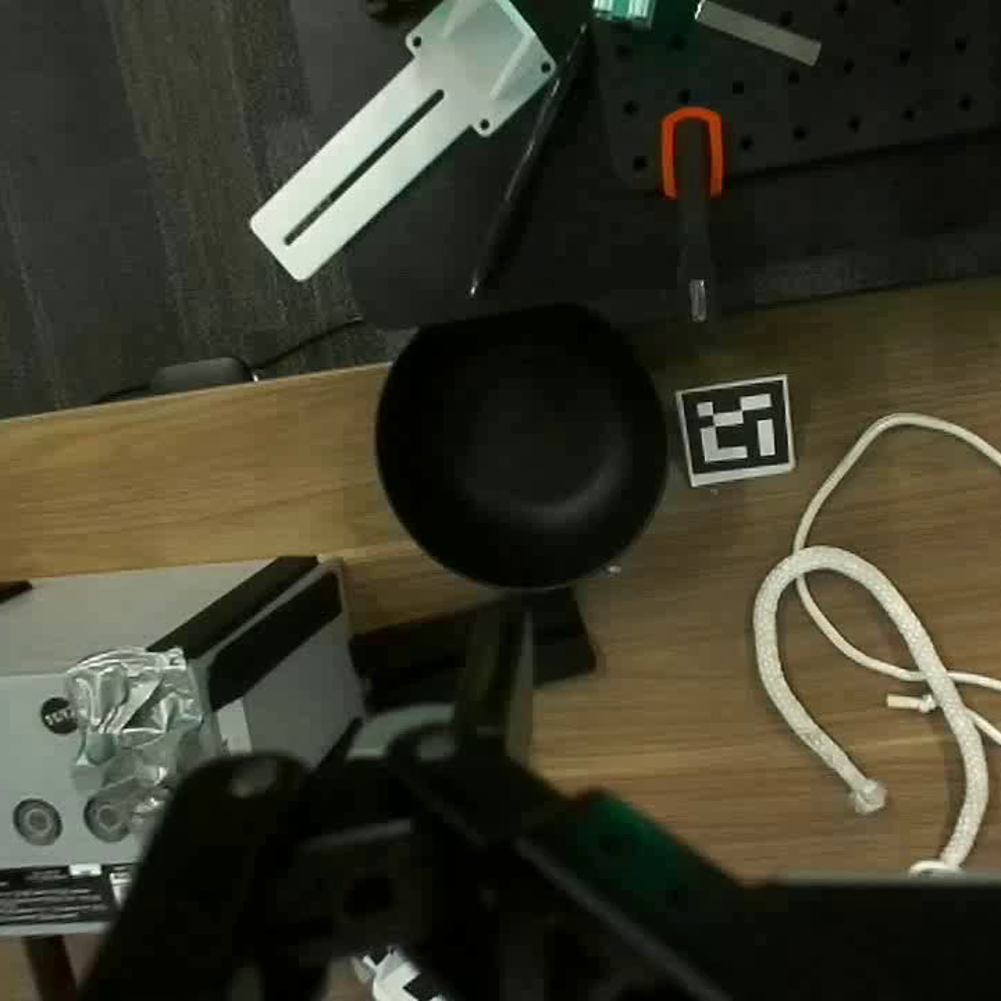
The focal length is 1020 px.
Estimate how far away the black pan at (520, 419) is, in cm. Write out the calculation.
True size ~ 16.8 cm
Opposite edges: (379, 475), (663, 429)
Size in pixels = sqrt((663 - 379)**2 + (475 - 429)**2) = 288 px
Depth = focal length * true size / size in pixels = 1020 * 16.8 / 288 = 59.5 cm
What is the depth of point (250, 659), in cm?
53.2
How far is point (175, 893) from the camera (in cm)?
9.0
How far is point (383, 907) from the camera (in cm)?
11.4
